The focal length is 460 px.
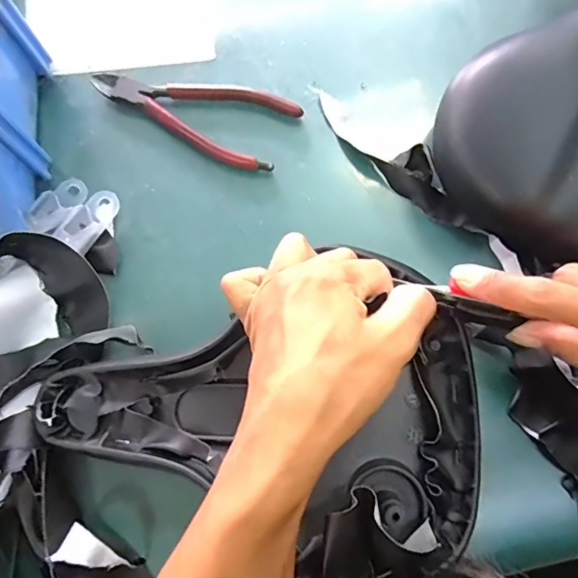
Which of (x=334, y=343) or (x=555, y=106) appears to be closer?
(x=334, y=343)

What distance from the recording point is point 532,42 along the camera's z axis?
0.281 m

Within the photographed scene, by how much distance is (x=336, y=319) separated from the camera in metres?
0.189

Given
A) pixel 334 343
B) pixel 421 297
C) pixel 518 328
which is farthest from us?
pixel 518 328

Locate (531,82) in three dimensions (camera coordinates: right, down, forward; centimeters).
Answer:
(14.8, -12.6, 28.3)

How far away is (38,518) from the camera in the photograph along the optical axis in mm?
271

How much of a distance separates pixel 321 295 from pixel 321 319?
0.037 ft

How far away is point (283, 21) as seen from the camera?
381 millimetres

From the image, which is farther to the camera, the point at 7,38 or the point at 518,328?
the point at 7,38

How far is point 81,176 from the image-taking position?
34.7 centimetres

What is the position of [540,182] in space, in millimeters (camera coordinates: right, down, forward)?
(157, -66, 290)

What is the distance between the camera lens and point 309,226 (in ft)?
1.104

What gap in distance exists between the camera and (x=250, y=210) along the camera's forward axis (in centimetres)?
33.9

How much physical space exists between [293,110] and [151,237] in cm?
14.3

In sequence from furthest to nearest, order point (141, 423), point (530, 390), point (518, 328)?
point (530, 390) > point (141, 423) > point (518, 328)

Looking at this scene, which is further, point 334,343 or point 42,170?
point 42,170

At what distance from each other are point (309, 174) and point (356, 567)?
252 millimetres

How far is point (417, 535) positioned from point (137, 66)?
382mm

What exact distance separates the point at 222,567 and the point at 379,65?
1.173ft

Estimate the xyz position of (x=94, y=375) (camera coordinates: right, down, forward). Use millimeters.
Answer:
(-114, 51, 270)

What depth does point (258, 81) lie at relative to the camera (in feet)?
1.189

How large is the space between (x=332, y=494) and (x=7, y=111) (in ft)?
1.029

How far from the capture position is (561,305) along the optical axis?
0.205 metres
